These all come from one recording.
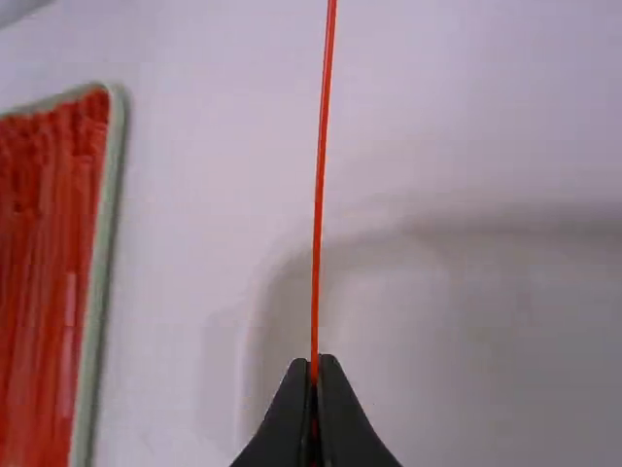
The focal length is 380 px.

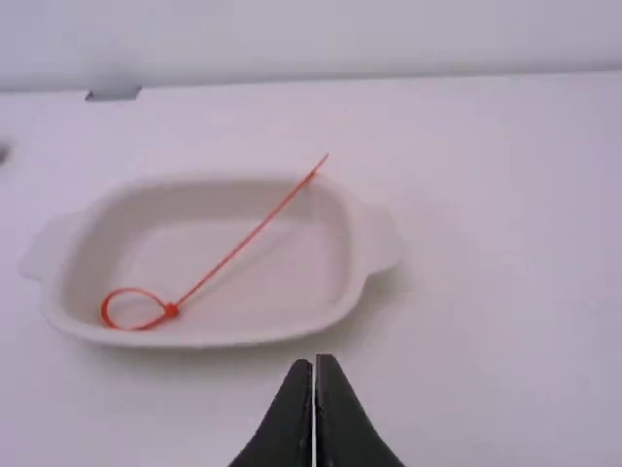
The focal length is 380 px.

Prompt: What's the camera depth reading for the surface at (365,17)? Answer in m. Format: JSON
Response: {"value_m": 0.469}

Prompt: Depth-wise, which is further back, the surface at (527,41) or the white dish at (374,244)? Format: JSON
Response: {"value": "surface at (527,41)"}

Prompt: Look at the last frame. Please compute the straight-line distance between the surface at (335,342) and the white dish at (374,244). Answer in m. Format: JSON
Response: {"value_m": 0.069}

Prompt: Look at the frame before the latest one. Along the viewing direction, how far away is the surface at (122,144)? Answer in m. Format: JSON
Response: {"value_m": 0.295}

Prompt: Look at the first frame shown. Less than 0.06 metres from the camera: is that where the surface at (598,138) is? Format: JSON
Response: {"value": false}

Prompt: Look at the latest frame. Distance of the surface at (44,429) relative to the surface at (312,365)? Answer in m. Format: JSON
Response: {"value_m": 0.153}

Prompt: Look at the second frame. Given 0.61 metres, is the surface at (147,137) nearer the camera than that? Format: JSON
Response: {"value": true}

